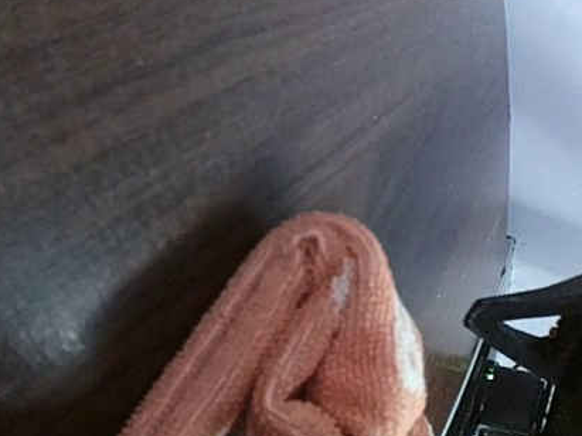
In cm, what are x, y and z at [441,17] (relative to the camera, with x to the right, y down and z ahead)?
(7.2, -9.4, 20.5)

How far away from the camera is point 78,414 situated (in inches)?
2.66

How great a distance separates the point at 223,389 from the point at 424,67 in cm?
15.7

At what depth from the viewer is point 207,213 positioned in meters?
0.089

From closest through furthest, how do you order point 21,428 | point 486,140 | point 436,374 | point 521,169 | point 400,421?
point 21,428 → point 400,421 → point 436,374 → point 486,140 → point 521,169

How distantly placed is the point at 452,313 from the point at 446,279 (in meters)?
0.042

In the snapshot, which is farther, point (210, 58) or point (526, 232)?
point (526, 232)

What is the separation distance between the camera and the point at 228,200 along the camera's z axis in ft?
0.306

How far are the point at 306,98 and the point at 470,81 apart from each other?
0.191 metres

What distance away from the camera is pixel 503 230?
0.474 meters

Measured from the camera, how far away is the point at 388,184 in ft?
0.542

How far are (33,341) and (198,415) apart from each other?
30mm

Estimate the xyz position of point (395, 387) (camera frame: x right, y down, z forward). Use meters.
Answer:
(0.020, 0.032, 0.085)

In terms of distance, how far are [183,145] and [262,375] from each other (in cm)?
4.3

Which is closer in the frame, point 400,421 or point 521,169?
point 400,421

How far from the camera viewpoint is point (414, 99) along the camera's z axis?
0.180 m

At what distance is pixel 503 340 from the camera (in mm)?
195

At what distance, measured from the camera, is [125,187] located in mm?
71

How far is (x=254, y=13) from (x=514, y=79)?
0.449 meters

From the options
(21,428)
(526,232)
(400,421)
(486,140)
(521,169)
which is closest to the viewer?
(21,428)

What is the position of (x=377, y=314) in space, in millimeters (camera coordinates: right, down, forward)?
(17, 19, 90)

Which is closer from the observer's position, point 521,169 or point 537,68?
point 537,68

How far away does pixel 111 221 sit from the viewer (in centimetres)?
7.0
